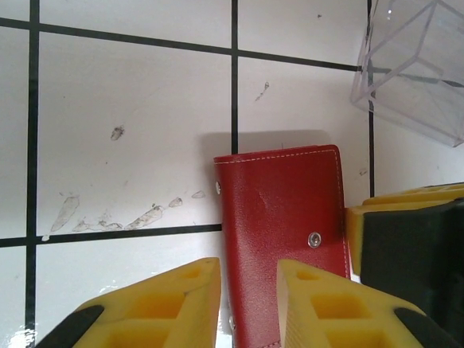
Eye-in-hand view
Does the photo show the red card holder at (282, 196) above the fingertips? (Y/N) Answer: Y
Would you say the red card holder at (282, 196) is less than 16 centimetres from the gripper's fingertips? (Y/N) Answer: Y
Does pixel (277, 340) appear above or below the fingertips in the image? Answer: below
